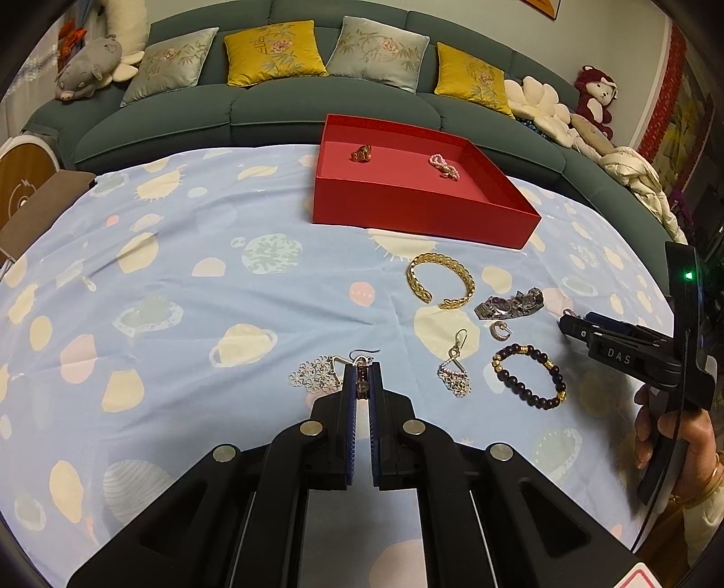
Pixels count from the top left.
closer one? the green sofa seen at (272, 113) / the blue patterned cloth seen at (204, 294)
the blue patterned cloth
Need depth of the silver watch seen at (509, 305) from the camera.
23 centimetres
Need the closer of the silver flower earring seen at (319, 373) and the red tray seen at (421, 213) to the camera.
the silver flower earring
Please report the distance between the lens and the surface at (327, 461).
6 centimetres
